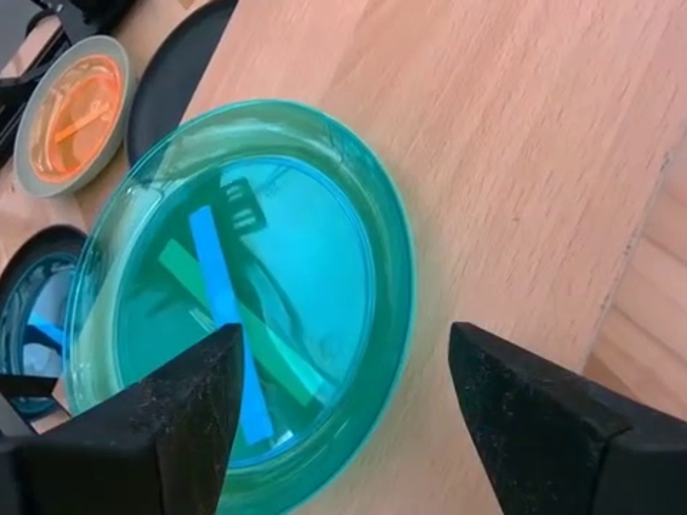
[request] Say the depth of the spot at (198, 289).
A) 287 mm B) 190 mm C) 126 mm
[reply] B)
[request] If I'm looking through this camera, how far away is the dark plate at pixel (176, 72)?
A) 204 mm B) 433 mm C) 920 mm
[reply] B)
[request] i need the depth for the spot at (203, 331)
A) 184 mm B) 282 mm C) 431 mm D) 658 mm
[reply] A)
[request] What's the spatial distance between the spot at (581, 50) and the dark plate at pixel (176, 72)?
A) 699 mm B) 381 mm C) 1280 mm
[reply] B)
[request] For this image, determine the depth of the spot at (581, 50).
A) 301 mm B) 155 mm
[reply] B)
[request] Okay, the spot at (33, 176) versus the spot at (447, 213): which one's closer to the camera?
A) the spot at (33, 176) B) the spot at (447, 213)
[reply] B)
